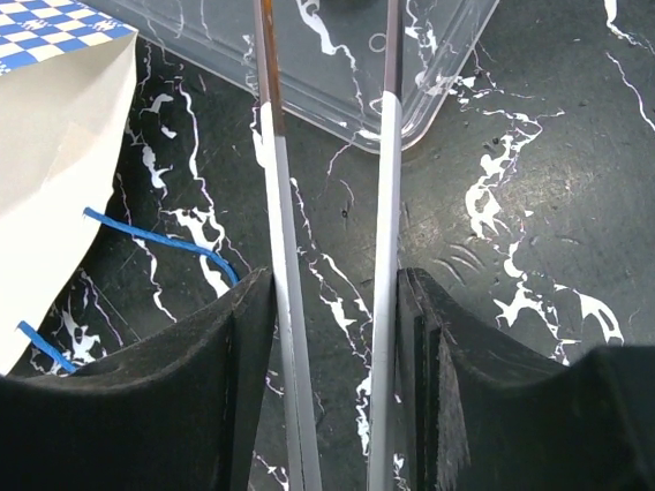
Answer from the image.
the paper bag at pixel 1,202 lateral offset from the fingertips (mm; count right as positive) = -223
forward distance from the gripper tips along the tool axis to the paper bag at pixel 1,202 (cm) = 13
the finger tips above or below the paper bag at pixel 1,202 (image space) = below
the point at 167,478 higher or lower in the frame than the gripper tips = lower
